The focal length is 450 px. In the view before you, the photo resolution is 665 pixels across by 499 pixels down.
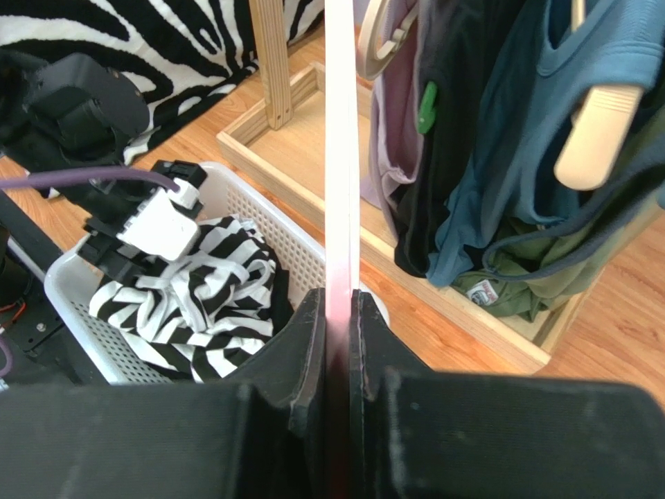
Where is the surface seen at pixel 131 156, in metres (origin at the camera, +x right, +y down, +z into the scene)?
(-0.333, -0.154, 0.740)

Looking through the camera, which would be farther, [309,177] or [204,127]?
[204,127]

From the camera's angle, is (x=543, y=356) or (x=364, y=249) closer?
(x=543, y=356)

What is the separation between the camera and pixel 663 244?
654mm

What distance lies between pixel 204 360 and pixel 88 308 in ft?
0.539

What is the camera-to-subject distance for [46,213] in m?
0.698

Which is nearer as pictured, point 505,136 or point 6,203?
point 505,136

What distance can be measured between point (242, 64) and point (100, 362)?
0.586 meters

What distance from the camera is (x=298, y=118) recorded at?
78.6cm

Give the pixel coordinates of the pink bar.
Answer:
(341, 156)

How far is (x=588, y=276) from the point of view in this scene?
422 mm

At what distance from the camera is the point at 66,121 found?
0.339 m

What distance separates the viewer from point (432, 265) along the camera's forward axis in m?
0.557

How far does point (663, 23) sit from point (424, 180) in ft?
0.674

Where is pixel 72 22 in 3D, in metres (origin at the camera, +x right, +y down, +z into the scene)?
(-0.363, -0.317, 0.619)

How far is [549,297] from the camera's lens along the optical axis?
48.0 cm

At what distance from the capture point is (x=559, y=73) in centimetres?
31.0

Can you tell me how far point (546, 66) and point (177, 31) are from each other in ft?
1.900
